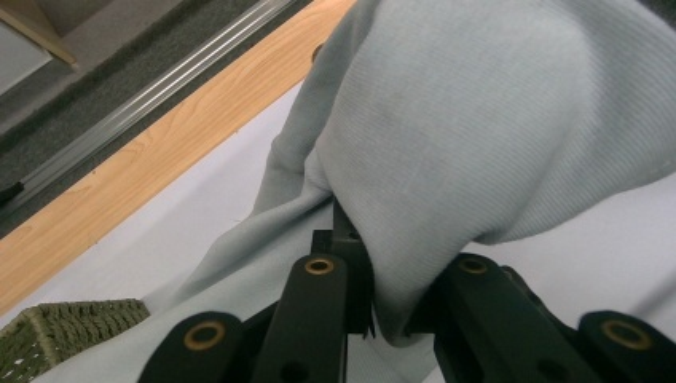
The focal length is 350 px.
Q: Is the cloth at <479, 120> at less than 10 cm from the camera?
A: Yes
